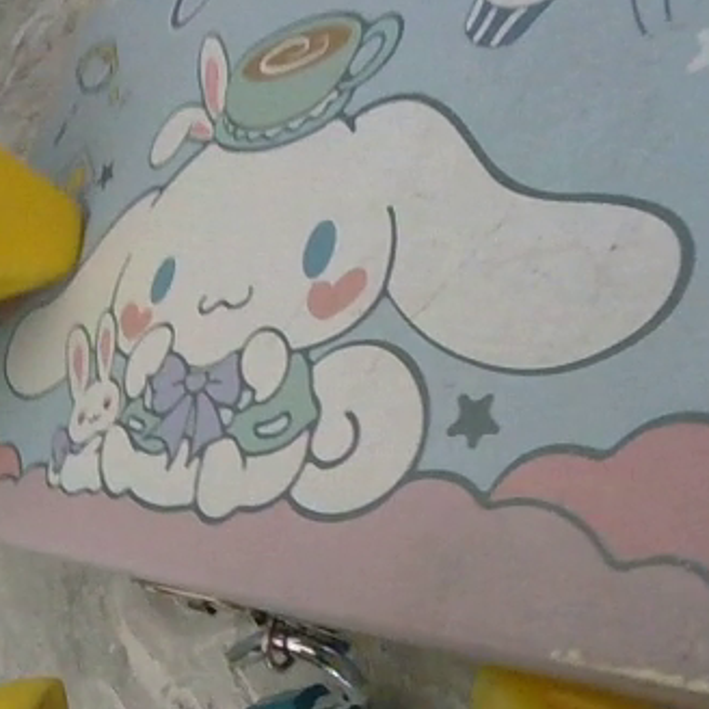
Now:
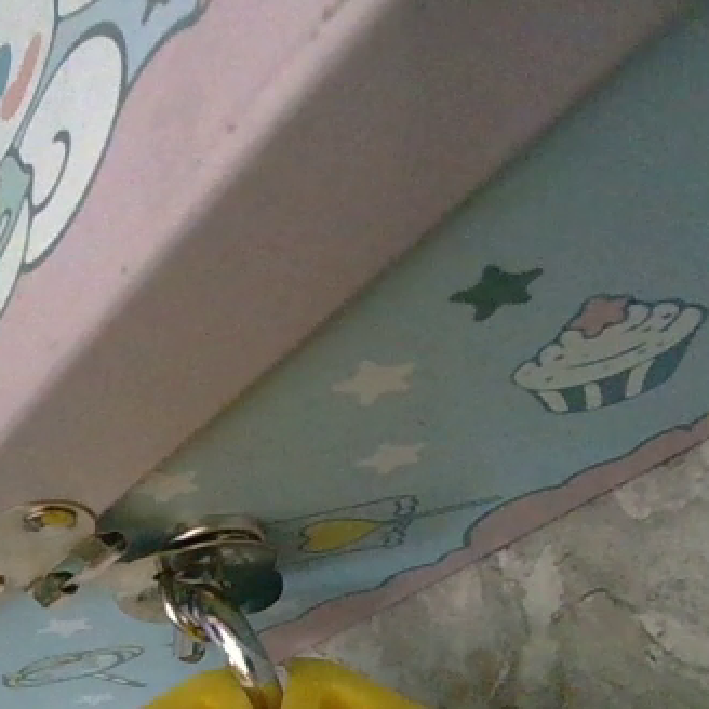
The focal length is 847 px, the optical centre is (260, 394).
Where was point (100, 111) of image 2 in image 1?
moved
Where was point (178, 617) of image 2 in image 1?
moved
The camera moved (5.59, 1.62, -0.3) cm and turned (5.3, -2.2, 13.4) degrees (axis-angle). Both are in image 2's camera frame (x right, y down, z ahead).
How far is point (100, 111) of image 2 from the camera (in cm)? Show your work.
Same point in image 1: it moved, so can't triangulate
Estimated depth ≈ 6.6 cm
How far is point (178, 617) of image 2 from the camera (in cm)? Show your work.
Same point in image 1: it moved, so can't triangulate
Estimated depth ≈ 9.2 cm
